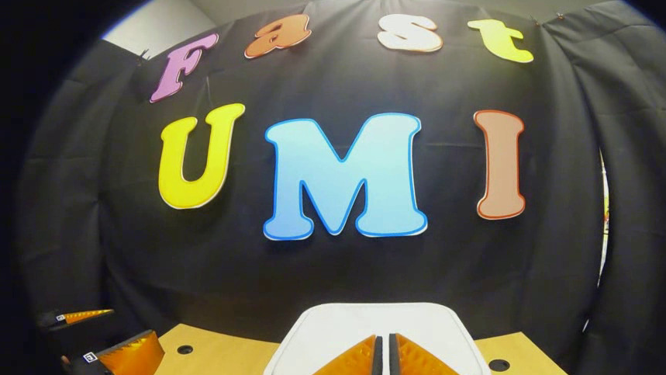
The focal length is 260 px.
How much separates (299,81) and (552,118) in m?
0.701

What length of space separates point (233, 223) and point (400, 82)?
21.90 inches

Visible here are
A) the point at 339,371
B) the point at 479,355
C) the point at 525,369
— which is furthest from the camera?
the point at 525,369

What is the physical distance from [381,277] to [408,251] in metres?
0.093

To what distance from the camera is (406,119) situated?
1.691 ft

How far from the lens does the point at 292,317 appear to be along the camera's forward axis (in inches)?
21.00

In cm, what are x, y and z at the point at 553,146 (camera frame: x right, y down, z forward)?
(57.2, -16.7, 46.3)

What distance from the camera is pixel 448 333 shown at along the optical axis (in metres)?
0.199

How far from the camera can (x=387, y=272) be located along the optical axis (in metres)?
0.503

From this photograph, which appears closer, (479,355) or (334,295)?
(479,355)

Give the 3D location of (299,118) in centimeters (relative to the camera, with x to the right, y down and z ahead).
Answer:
(-8.5, -18.9, 57.2)

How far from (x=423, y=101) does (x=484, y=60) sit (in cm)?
28.3

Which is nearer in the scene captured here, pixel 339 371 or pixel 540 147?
pixel 339 371

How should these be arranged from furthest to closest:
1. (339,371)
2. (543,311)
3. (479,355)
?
(543,311) → (479,355) → (339,371)

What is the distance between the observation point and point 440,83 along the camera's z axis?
532mm

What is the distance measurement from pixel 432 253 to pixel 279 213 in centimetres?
35.7

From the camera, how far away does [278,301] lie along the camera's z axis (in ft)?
1.780

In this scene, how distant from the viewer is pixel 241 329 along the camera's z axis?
1.837 feet

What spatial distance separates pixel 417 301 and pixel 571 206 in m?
0.517

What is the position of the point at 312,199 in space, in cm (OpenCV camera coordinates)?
(-4.5, 2.7, 52.9)

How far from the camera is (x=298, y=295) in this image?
533 mm

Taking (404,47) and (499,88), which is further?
(404,47)

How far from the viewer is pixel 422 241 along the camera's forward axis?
0.494 metres
